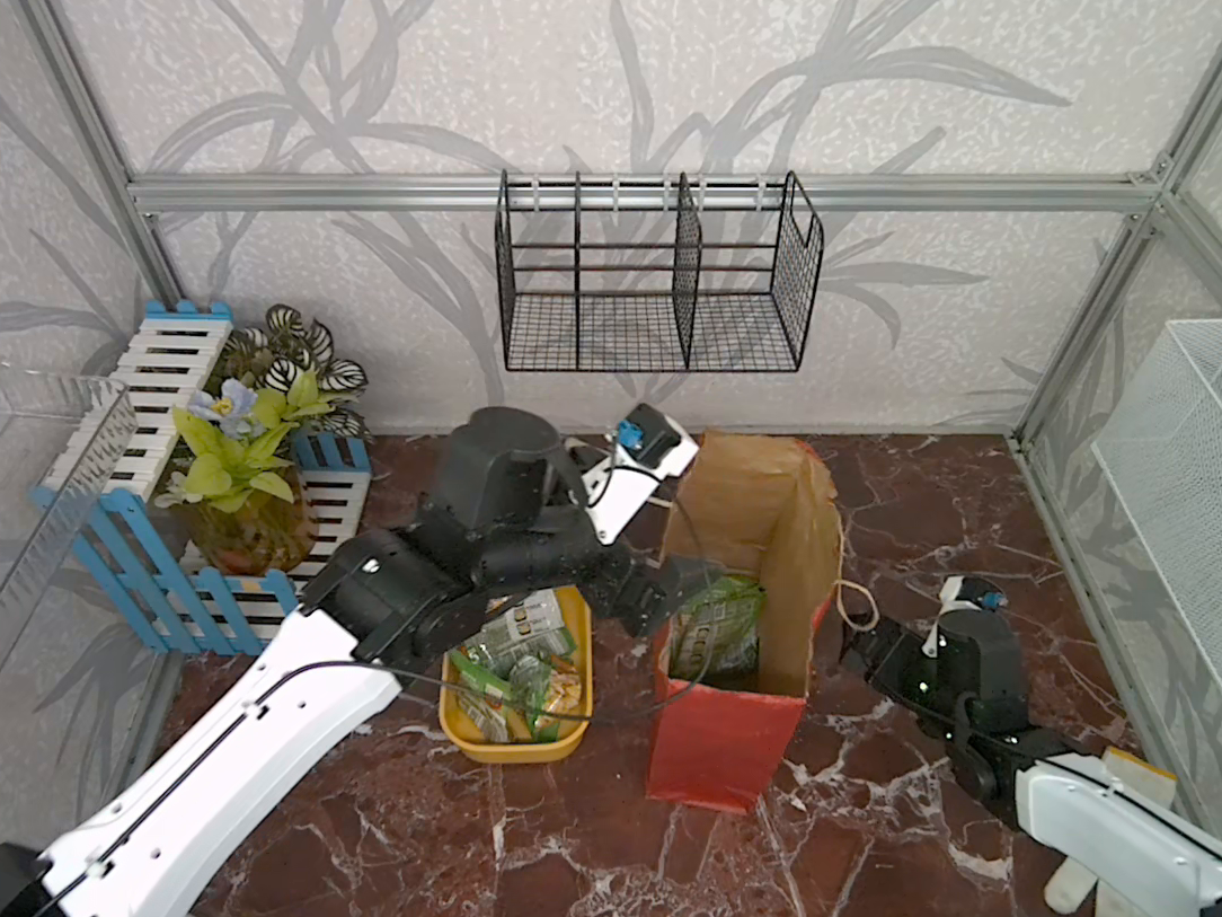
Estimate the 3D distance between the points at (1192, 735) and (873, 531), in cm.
42.1
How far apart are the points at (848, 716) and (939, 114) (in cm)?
68.0
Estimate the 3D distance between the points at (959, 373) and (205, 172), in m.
1.031
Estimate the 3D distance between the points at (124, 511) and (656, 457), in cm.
55.5
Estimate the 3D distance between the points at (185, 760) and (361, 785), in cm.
51.2
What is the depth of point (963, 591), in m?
0.812
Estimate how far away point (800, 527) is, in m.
0.895
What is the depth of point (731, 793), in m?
0.846
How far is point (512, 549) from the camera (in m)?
0.532
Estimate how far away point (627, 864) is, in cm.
84.7
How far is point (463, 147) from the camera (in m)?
0.942
